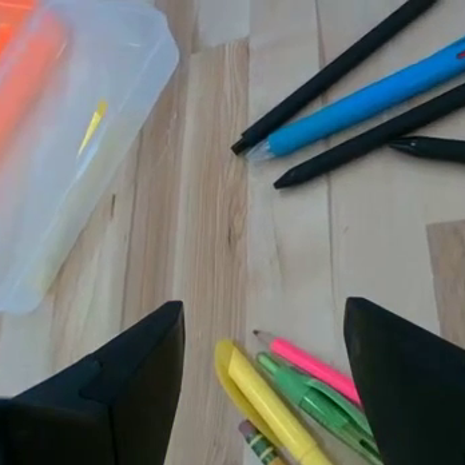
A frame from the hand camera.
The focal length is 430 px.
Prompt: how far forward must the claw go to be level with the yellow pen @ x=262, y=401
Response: About 6 centimetres.

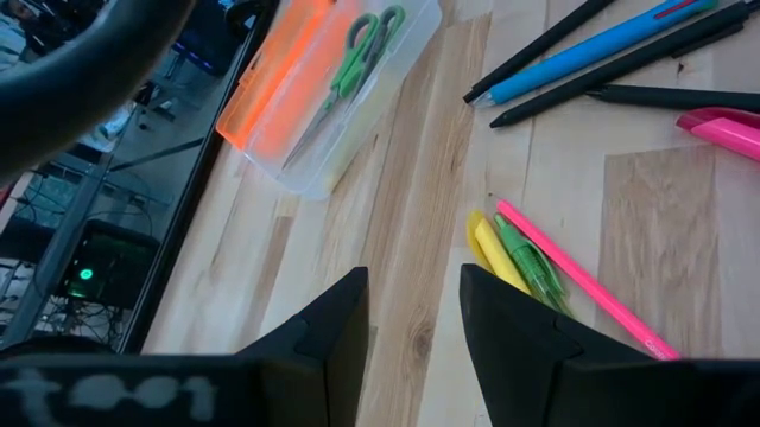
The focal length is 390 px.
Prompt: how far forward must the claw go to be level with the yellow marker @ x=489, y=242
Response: About 11 centimetres.

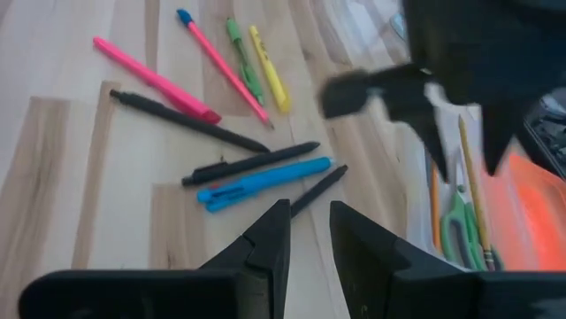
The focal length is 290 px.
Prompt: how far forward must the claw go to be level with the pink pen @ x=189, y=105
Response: About 17 centimetres.

